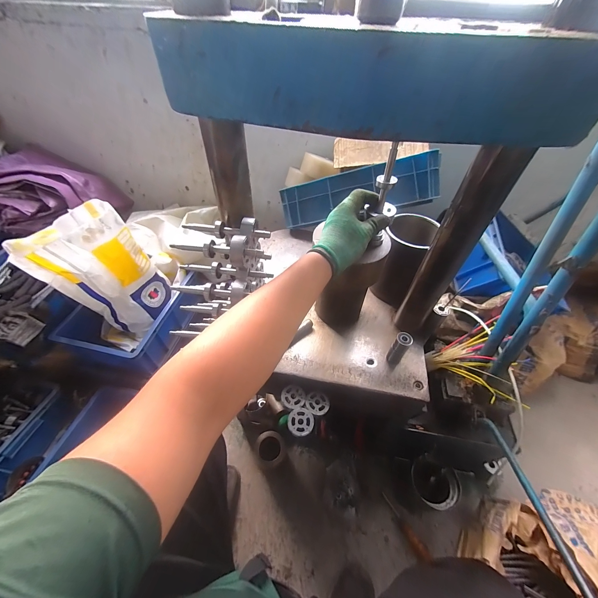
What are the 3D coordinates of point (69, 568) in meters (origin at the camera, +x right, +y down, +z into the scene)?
(-0.136, 0.159, 0.155)

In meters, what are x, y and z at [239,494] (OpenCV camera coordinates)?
(-0.174, 0.571, 0.765)

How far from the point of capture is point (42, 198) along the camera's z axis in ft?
2.880

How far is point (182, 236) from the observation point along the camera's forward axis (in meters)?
0.922

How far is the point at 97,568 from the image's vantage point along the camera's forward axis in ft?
0.536

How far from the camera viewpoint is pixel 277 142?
0.948 meters

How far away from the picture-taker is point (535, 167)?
0.895 m

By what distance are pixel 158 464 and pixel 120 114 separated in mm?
1223

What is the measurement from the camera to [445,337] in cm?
74.1

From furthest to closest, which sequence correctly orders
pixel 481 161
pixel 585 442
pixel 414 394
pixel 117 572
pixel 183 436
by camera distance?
pixel 585 442
pixel 414 394
pixel 481 161
pixel 183 436
pixel 117 572

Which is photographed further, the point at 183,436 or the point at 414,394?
the point at 414,394

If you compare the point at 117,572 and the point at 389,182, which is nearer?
the point at 117,572

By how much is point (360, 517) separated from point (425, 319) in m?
0.600

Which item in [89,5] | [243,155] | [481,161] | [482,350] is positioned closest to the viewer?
[481,161]

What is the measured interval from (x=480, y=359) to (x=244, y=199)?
645mm

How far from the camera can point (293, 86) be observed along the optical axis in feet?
0.903

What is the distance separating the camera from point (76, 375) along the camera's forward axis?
2.811 ft

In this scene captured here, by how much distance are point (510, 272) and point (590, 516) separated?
2.037ft

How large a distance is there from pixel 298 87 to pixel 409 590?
66.1 centimetres

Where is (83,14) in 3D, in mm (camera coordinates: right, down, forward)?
(-625, -823, 761)

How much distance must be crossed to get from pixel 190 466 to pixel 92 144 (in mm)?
1320

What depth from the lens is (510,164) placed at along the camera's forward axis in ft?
1.116

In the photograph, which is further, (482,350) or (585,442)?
(585,442)
